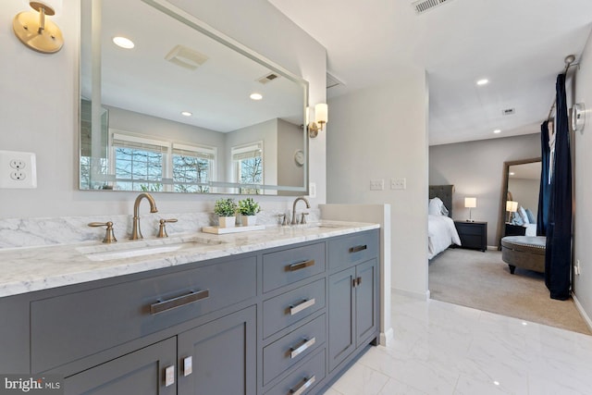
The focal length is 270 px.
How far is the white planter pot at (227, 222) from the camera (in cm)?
146.7
